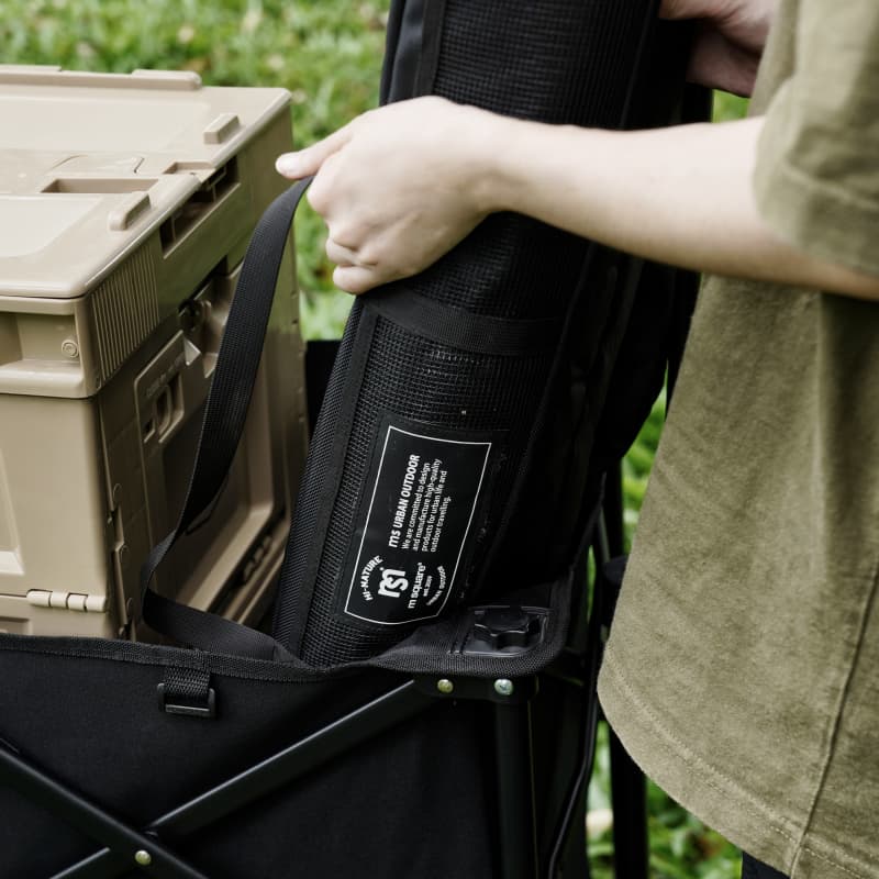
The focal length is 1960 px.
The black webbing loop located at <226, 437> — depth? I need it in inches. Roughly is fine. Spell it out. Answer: Forty-five inches
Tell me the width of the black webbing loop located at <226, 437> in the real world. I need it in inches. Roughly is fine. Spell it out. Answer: One inch
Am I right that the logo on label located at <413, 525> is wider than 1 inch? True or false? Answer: True
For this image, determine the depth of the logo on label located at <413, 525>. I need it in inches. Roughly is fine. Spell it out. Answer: Forty-five inches
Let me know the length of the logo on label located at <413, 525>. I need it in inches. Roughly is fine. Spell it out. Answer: Five inches
